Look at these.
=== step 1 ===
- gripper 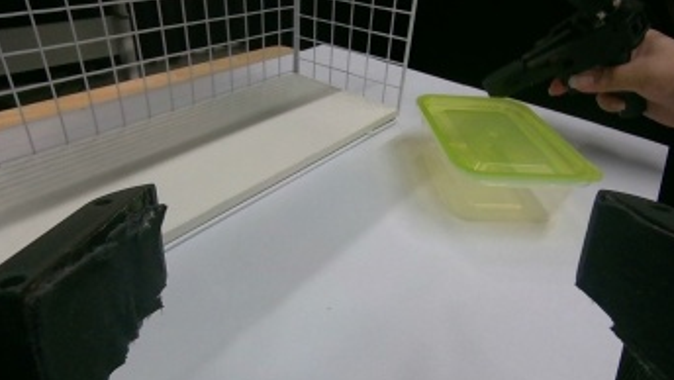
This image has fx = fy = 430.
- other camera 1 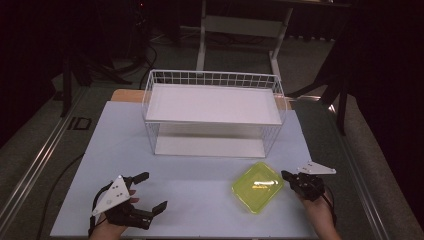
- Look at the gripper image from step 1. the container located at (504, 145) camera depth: 347 millimeters
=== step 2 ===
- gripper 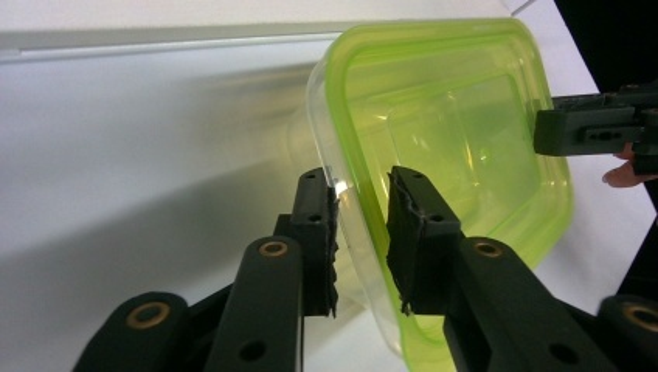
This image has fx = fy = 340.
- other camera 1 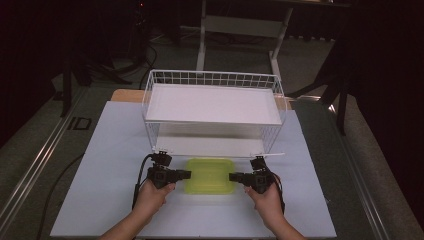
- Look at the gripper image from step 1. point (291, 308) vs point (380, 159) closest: Point (291, 308)
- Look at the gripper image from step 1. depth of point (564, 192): 379 millimeters
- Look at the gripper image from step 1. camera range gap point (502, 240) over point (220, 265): 44 millimeters
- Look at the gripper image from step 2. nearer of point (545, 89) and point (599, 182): Point (545, 89)
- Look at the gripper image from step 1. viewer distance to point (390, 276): 276 millimeters
